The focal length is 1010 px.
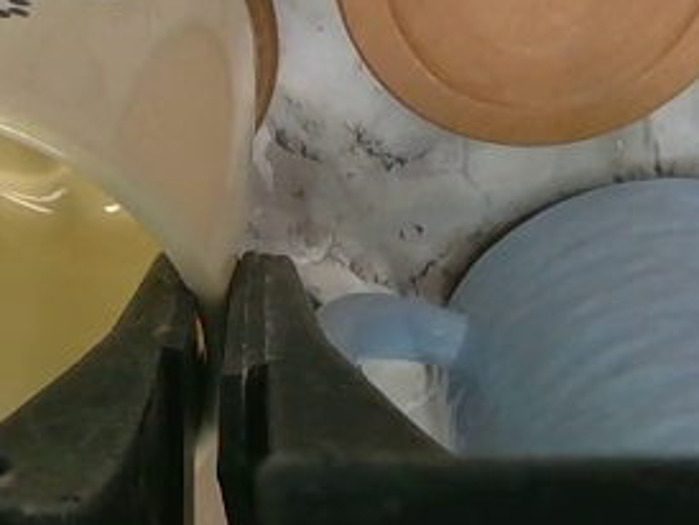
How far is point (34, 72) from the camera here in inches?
4.78

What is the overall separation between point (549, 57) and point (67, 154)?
0.445 ft

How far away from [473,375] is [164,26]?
110mm

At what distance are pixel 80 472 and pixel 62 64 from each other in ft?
0.23

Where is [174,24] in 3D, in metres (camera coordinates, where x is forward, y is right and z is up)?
(0.154, -0.028, 0.038)

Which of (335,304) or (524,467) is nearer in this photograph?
(524,467)

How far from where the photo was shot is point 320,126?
237 millimetres

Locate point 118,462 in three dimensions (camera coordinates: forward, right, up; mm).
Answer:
(74, -17, -15)

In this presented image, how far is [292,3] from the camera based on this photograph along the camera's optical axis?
0.720 feet

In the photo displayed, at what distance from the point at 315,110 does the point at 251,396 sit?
150 mm

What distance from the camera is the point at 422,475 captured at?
0.115 feet

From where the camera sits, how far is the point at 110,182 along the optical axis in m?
0.12

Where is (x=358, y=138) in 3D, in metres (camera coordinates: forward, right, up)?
(0.239, 0.002, 0.030)

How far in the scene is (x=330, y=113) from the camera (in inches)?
9.25

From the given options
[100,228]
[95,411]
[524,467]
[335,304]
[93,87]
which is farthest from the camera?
[335,304]

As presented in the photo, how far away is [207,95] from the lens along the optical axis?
0.495 feet

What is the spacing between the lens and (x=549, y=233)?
0.23 meters

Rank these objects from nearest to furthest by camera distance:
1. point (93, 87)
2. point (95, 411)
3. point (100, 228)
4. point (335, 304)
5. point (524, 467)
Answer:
point (524, 467)
point (95, 411)
point (93, 87)
point (100, 228)
point (335, 304)

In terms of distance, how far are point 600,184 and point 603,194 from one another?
16 mm

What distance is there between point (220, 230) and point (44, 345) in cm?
6.2

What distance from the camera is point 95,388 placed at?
92 millimetres

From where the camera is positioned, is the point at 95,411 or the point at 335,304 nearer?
the point at 95,411
